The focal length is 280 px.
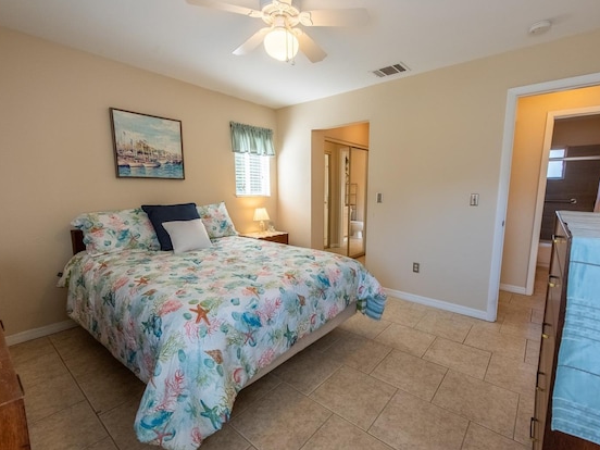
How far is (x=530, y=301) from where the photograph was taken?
3.06 meters

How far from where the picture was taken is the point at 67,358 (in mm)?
2206

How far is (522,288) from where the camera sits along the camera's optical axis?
330 cm

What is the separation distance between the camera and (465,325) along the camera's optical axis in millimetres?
2555

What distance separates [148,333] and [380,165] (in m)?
2.81

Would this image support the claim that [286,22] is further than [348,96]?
No

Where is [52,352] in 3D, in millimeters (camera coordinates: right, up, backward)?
(-1945, -1012, -2284)

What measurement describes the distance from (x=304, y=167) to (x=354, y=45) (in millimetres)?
1906

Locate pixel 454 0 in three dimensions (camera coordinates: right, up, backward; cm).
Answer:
(101, 145, -176)

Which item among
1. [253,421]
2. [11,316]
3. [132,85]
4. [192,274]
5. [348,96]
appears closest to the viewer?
[253,421]

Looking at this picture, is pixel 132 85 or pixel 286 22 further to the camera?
pixel 132 85

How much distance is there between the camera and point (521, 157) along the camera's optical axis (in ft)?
10.5

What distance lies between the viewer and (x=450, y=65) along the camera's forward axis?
2678mm

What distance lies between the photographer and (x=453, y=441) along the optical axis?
54.1 inches

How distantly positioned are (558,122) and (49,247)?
763 centimetres

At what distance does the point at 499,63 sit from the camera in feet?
7.94

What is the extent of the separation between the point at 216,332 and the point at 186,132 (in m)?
2.75

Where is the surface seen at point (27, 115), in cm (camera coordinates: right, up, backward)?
(-223, 90, -242)

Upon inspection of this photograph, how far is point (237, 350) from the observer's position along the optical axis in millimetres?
1408

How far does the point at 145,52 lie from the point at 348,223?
3540mm

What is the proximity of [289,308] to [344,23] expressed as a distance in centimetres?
180

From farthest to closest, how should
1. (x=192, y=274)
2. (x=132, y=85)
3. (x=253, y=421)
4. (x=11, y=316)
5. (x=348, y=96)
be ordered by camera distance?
(x=348, y=96) > (x=132, y=85) > (x=11, y=316) > (x=192, y=274) > (x=253, y=421)

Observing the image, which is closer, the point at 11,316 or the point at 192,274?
the point at 192,274
